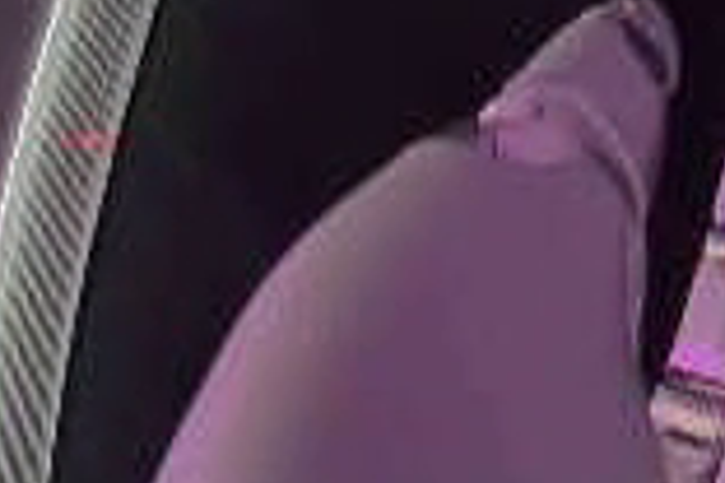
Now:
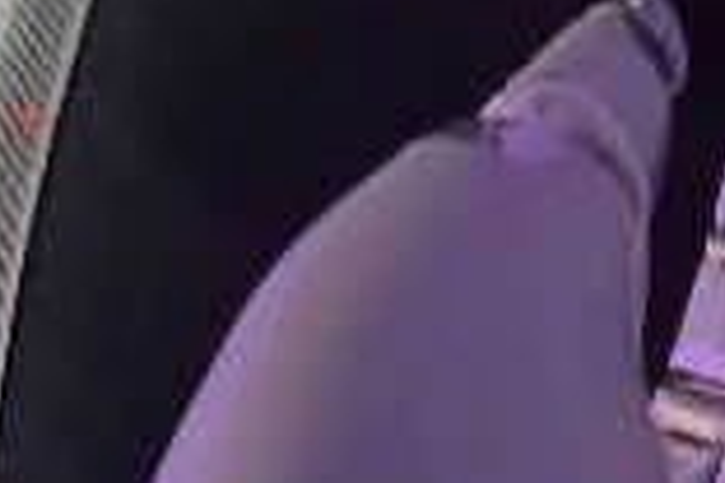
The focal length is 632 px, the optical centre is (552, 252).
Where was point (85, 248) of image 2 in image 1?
[147, 265]
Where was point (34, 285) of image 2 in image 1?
[94, 301]
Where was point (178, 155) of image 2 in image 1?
[241, 176]
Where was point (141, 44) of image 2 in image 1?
[201, 66]
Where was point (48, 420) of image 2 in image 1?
[108, 432]
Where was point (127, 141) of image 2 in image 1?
[189, 162]
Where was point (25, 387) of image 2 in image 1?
[85, 400]
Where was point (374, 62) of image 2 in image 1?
[438, 88]
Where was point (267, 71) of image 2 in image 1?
[330, 96]
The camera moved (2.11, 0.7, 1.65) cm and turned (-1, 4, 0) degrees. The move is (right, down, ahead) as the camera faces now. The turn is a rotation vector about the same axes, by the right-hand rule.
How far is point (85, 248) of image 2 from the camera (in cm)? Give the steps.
Same point in image 1: (147, 265)
Lens distortion: too large to triangulate
Estimated depth ≈ 94.2 cm
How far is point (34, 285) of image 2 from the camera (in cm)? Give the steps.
Same point in image 1: (94, 301)
Lens distortion: too large to triangulate
Estimated depth ≈ 101.9 cm
